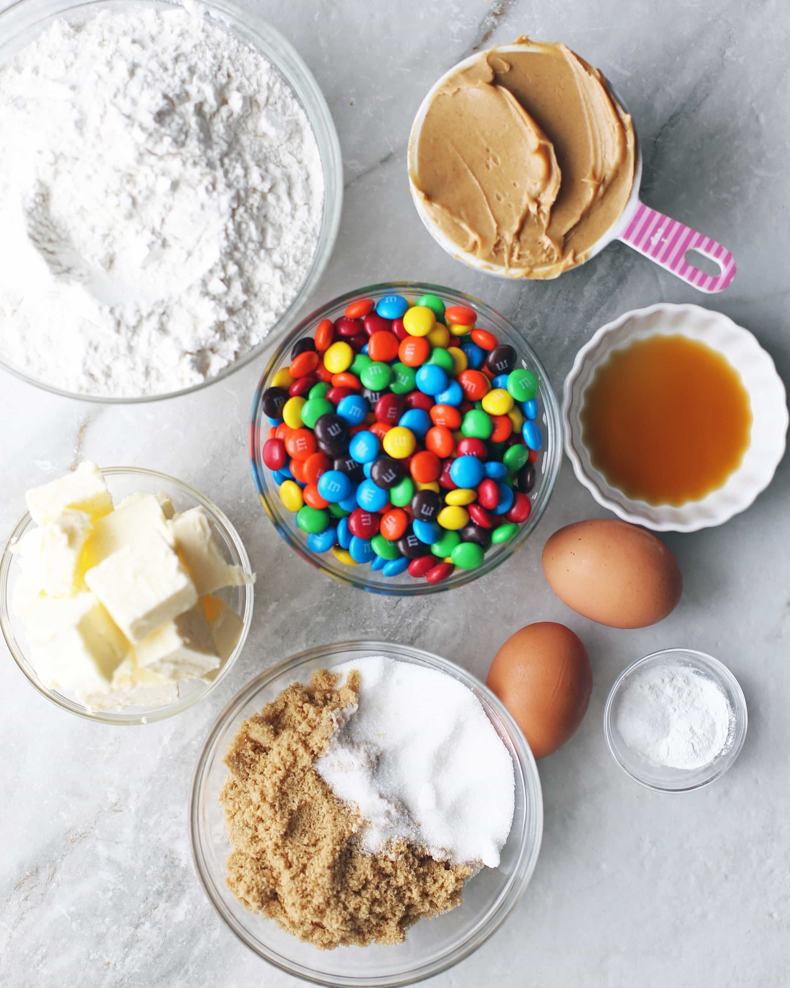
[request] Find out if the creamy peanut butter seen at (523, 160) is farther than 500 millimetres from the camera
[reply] No
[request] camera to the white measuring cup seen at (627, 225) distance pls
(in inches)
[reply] ~14.2 inches
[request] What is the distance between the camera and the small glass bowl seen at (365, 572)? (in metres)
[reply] ~0.374 metres
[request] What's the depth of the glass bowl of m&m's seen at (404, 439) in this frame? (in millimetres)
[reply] ~338 millimetres
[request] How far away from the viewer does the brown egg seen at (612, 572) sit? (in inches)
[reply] ~14.1 inches
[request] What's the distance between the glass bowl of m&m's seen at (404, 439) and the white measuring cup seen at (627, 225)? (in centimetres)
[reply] ~12.2 centimetres
